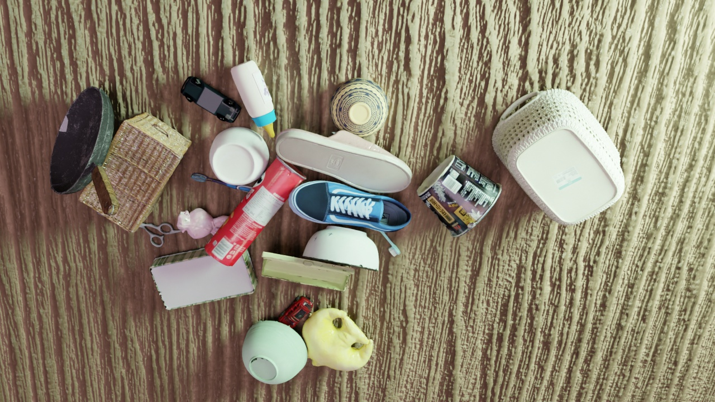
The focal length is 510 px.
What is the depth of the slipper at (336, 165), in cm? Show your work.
Opposite edges: (276, 138), (410, 183)
Physical size parallel to the image plane ≈ 27.0 cm
Size in the image = √((410 - 276)² + (183 - 138)²) = 141 px
Distance from the camera = focal length × physical size / size in the image = 510 × 27.0 / 141 = 97.7 cm
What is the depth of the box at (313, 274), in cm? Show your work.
Opposite edges: (262, 263), (349, 279)
Physical size parallel to the image plane ≈ 18.4 cm
Size in the image = √((349 - 262)² + (279 - 263)²) = 88 px
Distance from the camera = focal length × physical size / size in the image = 510 × 18.4 / 88 = 106.6 cm
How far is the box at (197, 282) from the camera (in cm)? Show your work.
Opposite edges: (154, 283), (252, 264)
Physical size parallel to the image plane ≈ 21.2 cm
Size in the image = √((252 - 154)² + (283 - 264)²) = 100 px
Distance from the camera = focal length × physical size / size in the image = 510 × 21.2 / 100 = 108.1 cm
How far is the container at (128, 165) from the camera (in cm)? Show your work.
Opposite edges: (165, 122), (107, 219)
Physical size parallel to the image plane ≈ 21.3 cm
Size in the image = √((165 - 107)² + (219 - 122)²) = 113 px
Distance from the camera = focal length × physical size / size in the image = 510 × 21.3 / 113 = 96.1 cm
